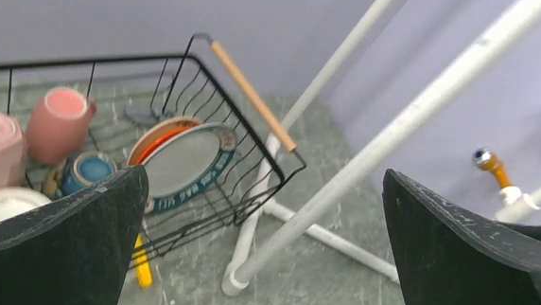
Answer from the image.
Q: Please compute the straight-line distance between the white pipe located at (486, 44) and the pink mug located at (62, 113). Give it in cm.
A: 53.5 centimetres
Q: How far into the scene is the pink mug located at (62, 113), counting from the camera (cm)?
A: 57.2 centimetres
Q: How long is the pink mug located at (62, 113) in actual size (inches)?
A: 4.7 inches
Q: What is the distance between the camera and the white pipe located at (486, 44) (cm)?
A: 33.8 centimetres
